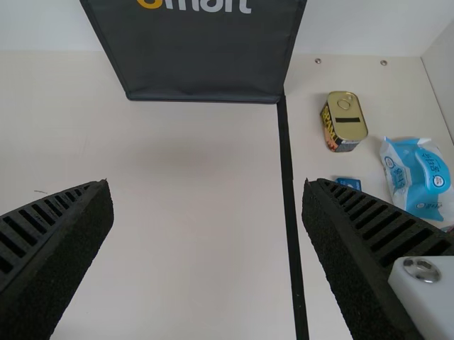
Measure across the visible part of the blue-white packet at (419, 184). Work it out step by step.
Physical size ≈ 13.3 cm
Edges: (408, 139), (428, 218)
Size in the image = √((428 - 408)² + (218 - 139)²) = 81 px
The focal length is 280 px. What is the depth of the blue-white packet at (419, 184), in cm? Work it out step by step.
Distance = focal length × physical size / size in the image = 280 × 13.3 / 81 = 46.0 cm
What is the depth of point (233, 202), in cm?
45.1
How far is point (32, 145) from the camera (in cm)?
48.7
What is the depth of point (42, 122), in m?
0.507
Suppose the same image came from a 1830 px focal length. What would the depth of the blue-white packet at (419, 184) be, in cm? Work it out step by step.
Distance = focal length × physical size / size in the image = 1830 × 13.3 / 81 = 300.5 cm
